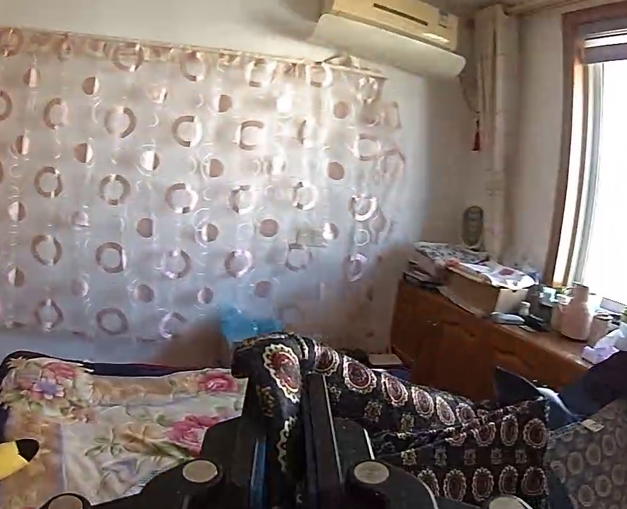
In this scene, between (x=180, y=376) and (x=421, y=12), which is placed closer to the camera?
(x=180, y=376)

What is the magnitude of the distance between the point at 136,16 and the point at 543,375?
237.2cm

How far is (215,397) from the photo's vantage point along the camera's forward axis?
4.313 ft

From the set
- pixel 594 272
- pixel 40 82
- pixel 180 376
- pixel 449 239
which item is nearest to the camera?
pixel 180 376

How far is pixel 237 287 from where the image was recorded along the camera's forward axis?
2139 millimetres

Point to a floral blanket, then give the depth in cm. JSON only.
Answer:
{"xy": [128, 421], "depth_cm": 108.4}

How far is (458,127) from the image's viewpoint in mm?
2467

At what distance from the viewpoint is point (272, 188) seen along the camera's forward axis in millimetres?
2121

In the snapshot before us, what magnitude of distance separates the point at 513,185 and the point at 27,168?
2443 millimetres

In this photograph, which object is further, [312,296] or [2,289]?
[312,296]

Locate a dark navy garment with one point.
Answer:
(439, 429)

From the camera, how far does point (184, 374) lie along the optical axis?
140.4 centimetres

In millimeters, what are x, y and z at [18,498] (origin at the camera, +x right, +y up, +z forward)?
(-572, -470, 611)

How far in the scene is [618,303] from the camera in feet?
5.092

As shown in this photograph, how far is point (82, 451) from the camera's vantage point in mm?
887

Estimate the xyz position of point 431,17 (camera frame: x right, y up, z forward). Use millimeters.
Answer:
(664, 1312, 2107)

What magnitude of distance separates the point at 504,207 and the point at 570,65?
878 mm

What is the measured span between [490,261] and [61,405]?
205.9 cm

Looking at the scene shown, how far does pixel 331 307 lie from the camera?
233.2 cm
